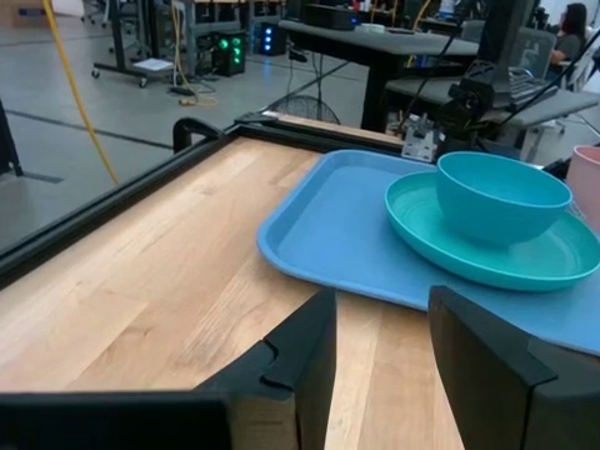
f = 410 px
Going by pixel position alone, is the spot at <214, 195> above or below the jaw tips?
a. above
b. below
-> a
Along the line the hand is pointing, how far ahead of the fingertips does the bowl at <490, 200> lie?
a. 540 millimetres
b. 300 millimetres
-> b
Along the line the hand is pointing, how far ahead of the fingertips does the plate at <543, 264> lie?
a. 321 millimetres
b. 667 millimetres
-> a
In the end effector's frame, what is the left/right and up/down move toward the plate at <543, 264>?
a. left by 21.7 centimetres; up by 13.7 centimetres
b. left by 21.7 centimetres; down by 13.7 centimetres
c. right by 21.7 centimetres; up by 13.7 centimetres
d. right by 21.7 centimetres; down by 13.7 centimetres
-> d
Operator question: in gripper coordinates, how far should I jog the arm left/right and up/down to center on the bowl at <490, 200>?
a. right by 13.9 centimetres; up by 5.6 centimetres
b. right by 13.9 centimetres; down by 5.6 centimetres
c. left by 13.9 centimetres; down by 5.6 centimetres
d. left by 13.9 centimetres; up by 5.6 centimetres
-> b
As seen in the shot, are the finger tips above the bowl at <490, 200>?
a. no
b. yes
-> a
